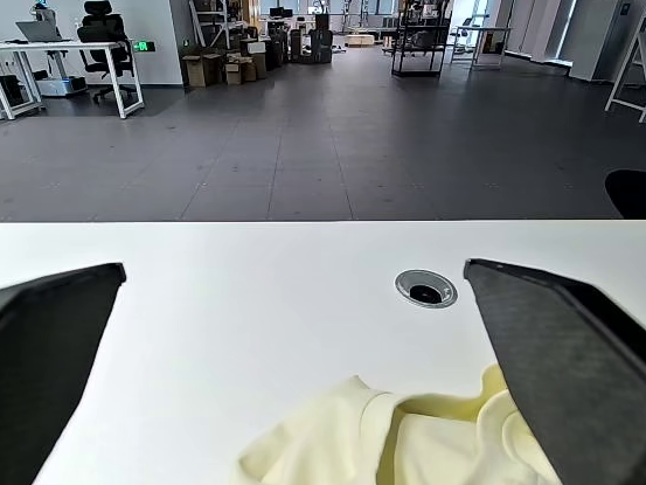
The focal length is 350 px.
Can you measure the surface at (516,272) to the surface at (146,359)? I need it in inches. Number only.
12.3
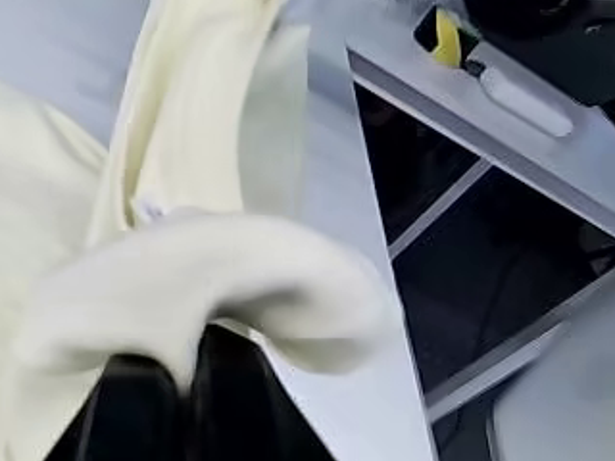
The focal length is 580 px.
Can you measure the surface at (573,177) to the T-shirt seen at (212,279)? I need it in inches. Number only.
37.1
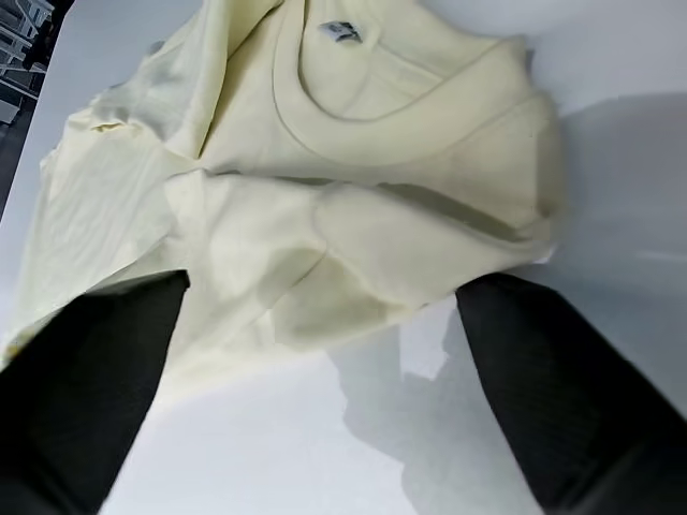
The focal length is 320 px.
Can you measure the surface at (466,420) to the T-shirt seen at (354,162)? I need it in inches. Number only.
3.8
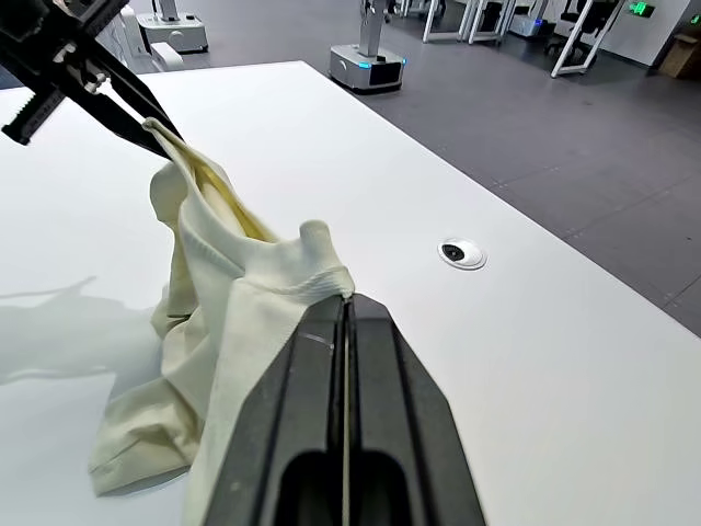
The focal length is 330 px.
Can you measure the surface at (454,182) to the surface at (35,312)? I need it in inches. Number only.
21.1
